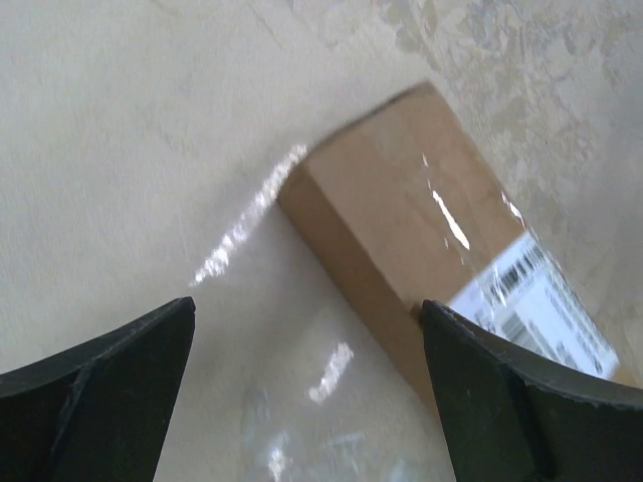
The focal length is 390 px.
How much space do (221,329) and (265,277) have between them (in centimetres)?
3.5

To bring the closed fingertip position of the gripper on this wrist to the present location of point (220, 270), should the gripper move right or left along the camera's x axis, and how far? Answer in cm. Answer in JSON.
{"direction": "left", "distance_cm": 4.8}

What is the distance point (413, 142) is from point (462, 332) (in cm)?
9.1

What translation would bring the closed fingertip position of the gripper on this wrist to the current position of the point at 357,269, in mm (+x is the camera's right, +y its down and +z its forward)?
(21, -13, 30)

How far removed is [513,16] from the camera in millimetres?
282

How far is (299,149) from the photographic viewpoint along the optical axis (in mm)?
224

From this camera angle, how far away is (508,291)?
0.547ft

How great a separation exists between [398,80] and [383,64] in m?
0.014

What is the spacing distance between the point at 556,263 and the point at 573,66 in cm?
15.3

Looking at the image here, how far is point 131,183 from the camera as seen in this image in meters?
0.197

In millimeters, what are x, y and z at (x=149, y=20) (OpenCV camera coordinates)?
(-97, -121, 209)

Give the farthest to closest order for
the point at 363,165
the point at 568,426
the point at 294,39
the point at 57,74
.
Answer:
1. the point at 294,39
2. the point at 57,74
3. the point at 363,165
4. the point at 568,426

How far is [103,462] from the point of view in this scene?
0.088 meters

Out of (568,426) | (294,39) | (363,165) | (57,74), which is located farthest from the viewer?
(294,39)

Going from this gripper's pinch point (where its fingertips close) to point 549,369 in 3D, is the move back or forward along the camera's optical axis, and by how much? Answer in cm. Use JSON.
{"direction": "back", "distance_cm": 6.5}

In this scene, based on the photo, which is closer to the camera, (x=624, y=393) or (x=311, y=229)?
(x=624, y=393)

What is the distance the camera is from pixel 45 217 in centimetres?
18.4

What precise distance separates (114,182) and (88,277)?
0.048m

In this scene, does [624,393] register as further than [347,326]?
No

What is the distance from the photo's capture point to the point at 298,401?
0.206 meters

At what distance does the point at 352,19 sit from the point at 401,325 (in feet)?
0.629

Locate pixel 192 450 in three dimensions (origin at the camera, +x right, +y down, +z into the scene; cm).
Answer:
(-6.6, 10.0, 18.9)

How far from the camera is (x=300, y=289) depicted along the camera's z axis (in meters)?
0.214

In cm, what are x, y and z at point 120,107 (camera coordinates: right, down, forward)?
(-10.7, -7.0, 20.0)

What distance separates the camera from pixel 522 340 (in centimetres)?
16.5

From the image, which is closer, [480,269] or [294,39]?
[480,269]

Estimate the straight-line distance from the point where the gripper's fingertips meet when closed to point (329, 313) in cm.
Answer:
7.0
